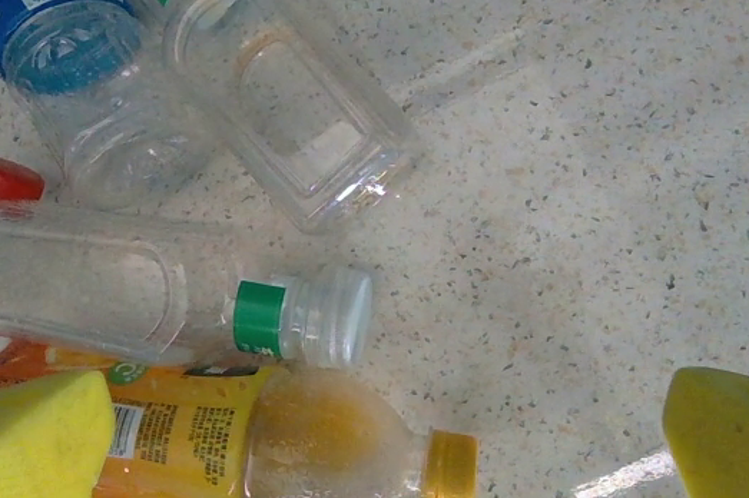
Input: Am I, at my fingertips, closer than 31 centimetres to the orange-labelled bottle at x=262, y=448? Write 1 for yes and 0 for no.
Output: 1
